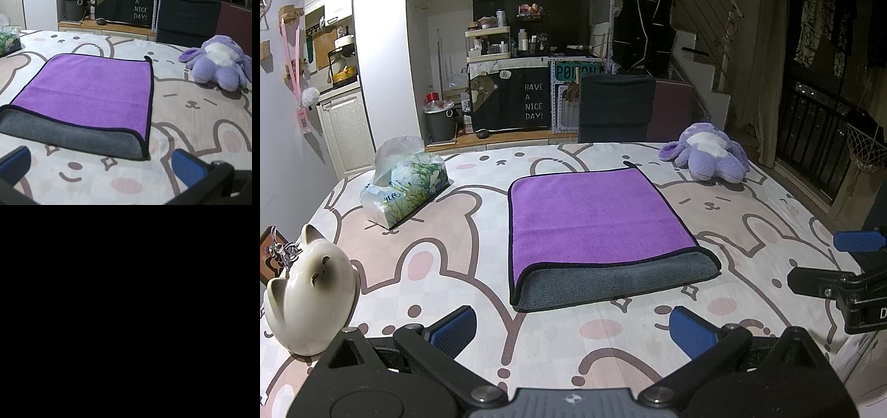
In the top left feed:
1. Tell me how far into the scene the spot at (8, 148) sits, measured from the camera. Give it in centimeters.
approximately 34.7 cm
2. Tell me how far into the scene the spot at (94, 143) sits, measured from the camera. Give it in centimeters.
approximately 36.2 cm
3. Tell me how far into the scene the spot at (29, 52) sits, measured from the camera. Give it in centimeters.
approximately 62.4 cm
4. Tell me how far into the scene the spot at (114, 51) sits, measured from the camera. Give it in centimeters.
approximately 66.4 cm
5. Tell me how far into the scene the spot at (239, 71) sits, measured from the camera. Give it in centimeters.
approximately 53.4 cm
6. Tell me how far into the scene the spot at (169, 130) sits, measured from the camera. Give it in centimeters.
approximately 42.2 cm
